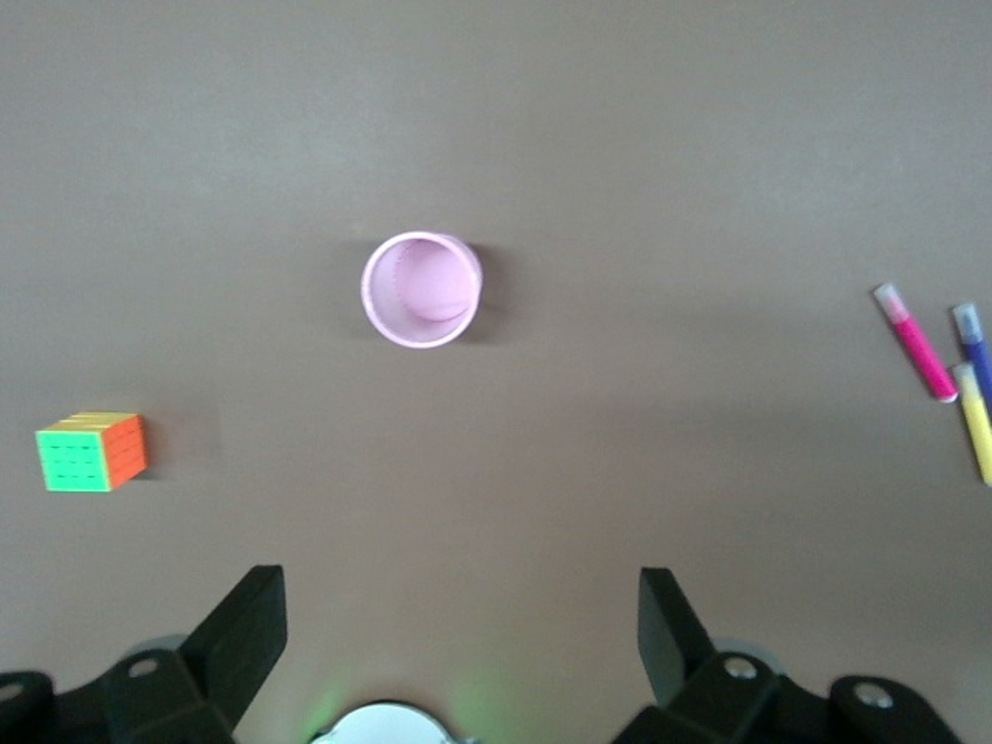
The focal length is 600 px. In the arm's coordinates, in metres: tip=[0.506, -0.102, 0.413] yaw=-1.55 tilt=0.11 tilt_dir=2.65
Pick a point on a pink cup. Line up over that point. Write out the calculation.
Pink cup: pixel (423, 292)
Where the gripper would land: (512, 364)
Gap right in the image ≈ -0.081 m
Gap up in the image ≈ 0.070 m
Image right, in the arm's axes = (cos(yaw), sin(yaw)) = (cos(-1.55), sin(-1.55)) = (0.021, -1.000)
Image up, in the arm's axes = (-sin(yaw), cos(yaw)) = (1.000, 0.021)
Move = gap right × image right + gap up × image up = -0.081 × (0.021, -1.000) + 0.070 × (1.000, 0.021) = (0.068, 0.082) m
New position = tip + move = (0.506, -0.102) + (0.068, 0.082) = (0.574, -0.020) m
Length of the move = √(0.068² + 0.082²) = 0.107 m
Lined up to begin with (within 0.02 m)? 0.107 ≥ 0.02, so no
